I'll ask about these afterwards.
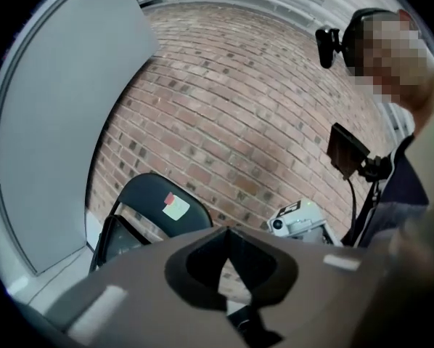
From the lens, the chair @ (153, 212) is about 40.5 cm away.
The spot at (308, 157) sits 39.9 cm from the camera.
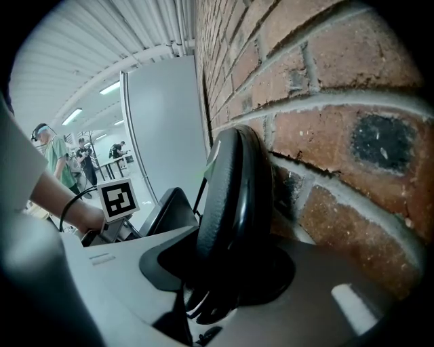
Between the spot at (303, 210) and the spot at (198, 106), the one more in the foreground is the spot at (303, 210).
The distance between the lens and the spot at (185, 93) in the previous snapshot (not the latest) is 41.7 cm.
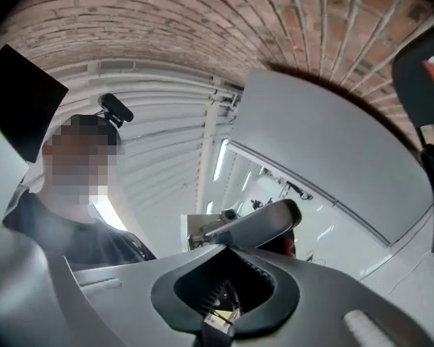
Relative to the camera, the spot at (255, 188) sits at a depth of 457.3 cm.
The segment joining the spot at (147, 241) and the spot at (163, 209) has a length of 95.7 cm.
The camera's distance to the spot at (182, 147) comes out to 232.6 cm.
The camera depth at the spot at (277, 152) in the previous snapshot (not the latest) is 10.5 cm.
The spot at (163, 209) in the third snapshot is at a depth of 260.5 cm.
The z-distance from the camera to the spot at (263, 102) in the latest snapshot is 63.4 cm.
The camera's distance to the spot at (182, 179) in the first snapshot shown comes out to 44.2 cm.
